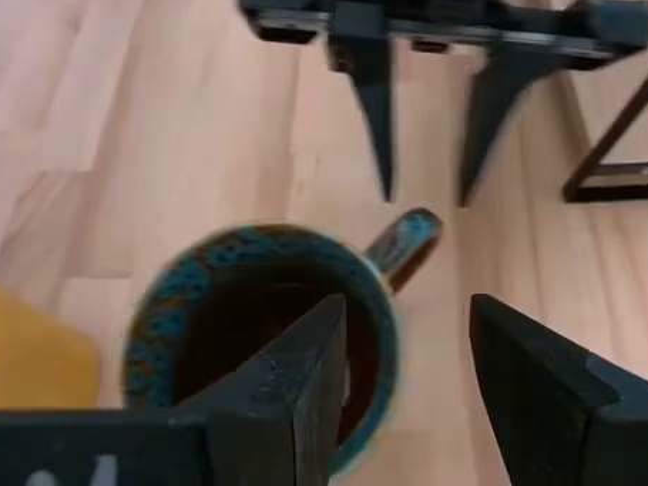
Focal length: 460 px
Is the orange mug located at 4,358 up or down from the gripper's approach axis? down
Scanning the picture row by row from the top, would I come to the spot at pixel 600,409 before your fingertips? no
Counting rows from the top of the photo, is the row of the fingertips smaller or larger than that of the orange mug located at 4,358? smaller
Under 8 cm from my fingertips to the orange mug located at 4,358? no
